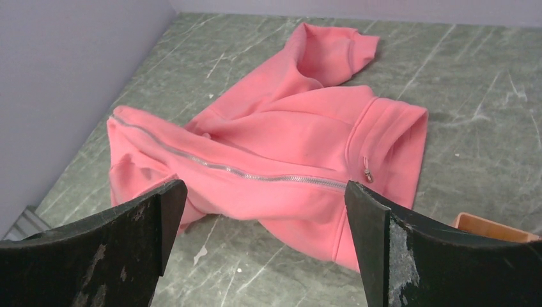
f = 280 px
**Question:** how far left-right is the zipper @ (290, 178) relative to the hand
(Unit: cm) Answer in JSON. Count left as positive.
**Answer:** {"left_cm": -2.4}

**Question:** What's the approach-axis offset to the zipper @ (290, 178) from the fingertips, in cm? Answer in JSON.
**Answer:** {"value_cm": 12.7}

